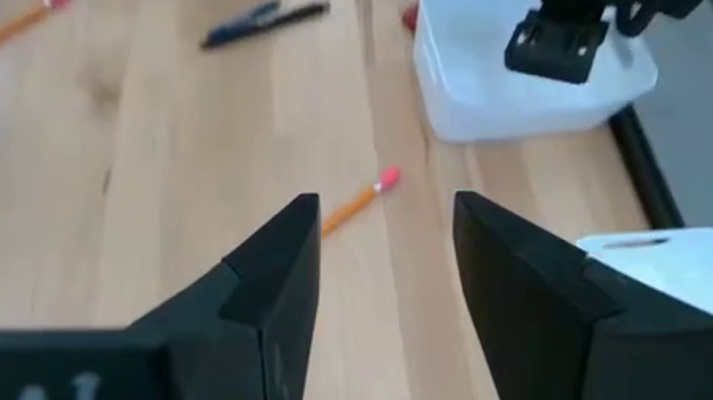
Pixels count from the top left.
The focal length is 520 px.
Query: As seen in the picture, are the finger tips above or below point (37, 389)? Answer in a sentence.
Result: The finger tips appear above point (37, 389) in the picture.
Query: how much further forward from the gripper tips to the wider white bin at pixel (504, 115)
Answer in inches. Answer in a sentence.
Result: The forward distance from the fingertips along the gripper's pointing direction to the wider white bin at pixel (504, 115) is 13.0 in.
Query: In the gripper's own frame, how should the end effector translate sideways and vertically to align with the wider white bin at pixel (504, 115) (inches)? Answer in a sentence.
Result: Move the gripper 4.9 in to the right and 3.5 in down.
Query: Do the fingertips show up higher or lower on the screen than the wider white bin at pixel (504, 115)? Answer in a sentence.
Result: The fingertips are lower in the image.
